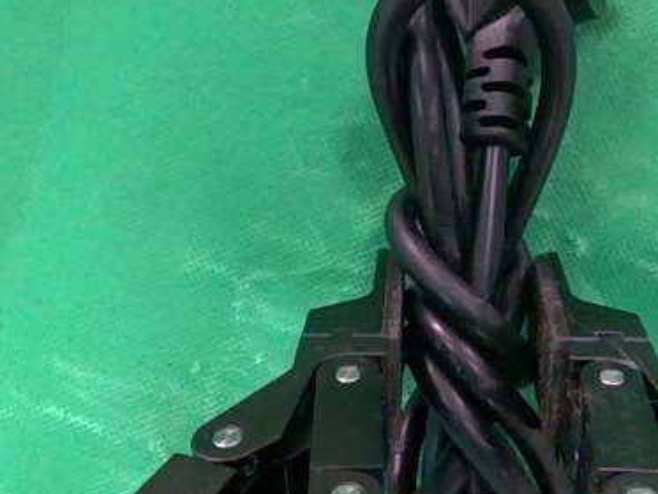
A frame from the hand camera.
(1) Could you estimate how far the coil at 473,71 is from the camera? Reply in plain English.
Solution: Roughly 142 mm from the viewpoint.
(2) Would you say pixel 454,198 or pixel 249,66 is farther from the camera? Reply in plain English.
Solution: Pixel 249,66, I'd say.
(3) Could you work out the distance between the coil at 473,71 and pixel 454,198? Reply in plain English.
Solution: About 24 mm, straight-line.
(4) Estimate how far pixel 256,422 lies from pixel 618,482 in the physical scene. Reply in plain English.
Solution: 51 mm
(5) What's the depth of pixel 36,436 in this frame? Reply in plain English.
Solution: The depth is 200 mm.
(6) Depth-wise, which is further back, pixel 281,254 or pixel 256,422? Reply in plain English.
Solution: Pixel 281,254 is the farther one.
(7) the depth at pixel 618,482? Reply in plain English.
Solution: About 93 mm.
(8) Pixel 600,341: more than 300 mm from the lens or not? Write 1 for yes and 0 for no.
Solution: 0
